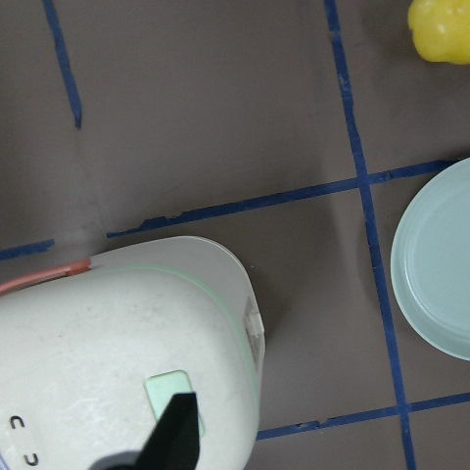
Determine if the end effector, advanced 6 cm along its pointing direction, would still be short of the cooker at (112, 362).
Yep.
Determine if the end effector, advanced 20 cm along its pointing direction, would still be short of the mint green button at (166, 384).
Nope.
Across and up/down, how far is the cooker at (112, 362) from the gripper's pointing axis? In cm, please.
Move 12 cm left and 3 cm down.
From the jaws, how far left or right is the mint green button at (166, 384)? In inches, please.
I'd say 4 in left.
